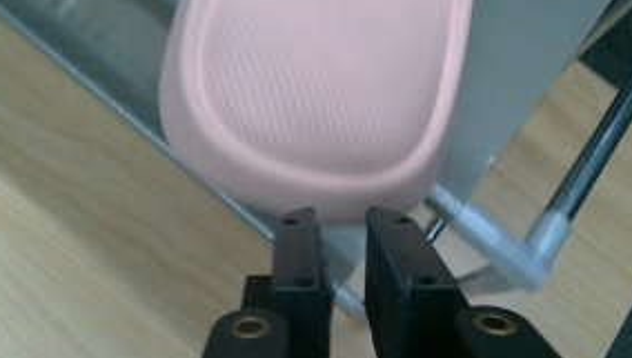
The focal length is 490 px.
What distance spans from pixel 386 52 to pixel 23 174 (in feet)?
0.913

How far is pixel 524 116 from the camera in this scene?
182 millimetres

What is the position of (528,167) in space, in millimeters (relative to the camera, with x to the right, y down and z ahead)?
(173, -9, 402)

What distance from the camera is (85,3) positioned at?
38.4 cm

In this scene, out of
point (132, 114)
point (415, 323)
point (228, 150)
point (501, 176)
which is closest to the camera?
point (415, 323)

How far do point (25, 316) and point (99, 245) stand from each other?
0.062 m

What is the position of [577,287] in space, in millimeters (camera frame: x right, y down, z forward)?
(201, 84, 371)

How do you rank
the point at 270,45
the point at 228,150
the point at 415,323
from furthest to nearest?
the point at 270,45 → the point at 228,150 → the point at 415,323

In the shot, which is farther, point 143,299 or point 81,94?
point 81,94

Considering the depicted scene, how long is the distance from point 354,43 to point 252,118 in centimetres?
4.9

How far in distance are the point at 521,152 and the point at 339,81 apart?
29.1 centimetres

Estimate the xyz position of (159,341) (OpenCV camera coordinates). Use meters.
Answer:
(-0.102, 0.106, 0.305)

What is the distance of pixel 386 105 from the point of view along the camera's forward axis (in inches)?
6.47

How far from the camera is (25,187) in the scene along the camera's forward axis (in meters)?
0.326

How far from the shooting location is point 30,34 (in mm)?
363

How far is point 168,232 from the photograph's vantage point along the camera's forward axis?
33.2 centimetres

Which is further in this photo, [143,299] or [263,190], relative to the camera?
[143,299]

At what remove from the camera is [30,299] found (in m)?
0.300

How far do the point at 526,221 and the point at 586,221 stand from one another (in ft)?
0.175

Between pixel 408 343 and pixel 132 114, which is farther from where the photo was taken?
pixel 132 114

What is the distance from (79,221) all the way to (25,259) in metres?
0.041

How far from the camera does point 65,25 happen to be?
1.228ft

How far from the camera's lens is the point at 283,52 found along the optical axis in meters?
0.166
